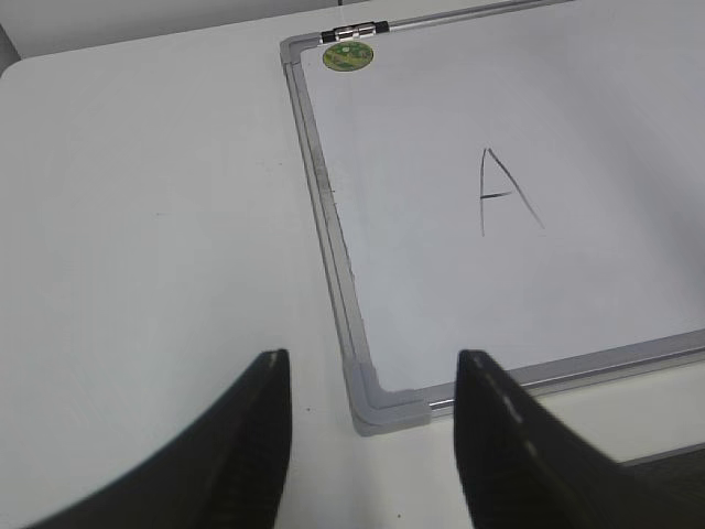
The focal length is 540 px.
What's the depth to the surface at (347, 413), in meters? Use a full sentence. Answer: The depth of the surface at (347, 413) is 0.344 m.
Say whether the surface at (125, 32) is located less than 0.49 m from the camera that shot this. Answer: no
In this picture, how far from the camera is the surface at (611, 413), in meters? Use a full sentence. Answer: From the lens, the surface at (611, 413) is about 0.332 m away.
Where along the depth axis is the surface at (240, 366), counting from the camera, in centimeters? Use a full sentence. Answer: The estimated depth of the surface at (240, 366) from the camera is 37.0 cm.
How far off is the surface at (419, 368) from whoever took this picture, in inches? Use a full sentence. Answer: Along the camera's viewing axis, the surface at (419, 368) is 14.0 in out.
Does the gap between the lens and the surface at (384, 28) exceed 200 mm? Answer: yes
